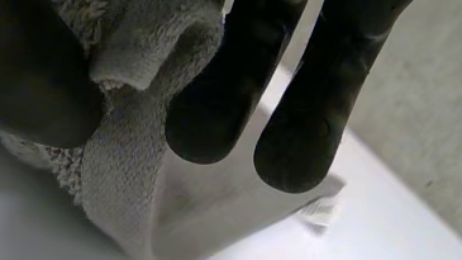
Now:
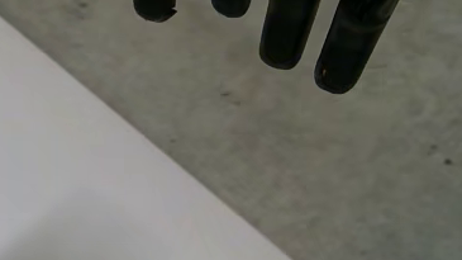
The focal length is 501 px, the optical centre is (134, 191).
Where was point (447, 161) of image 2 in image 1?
out of view
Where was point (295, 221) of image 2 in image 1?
out of view
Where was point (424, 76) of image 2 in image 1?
out of view
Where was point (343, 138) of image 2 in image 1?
out of view
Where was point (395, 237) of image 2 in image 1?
out of view
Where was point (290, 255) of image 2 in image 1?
out of view
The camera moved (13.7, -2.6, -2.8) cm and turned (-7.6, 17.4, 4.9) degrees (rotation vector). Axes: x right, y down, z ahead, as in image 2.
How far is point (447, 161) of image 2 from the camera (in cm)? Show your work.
In image 1: out of view, so can't triangulate
Depth by eye ≈ 54.5 cm
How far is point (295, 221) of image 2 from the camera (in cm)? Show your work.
In image 1: out of view, so can't triangulate
Depth by eye ≈ 62.7 cm
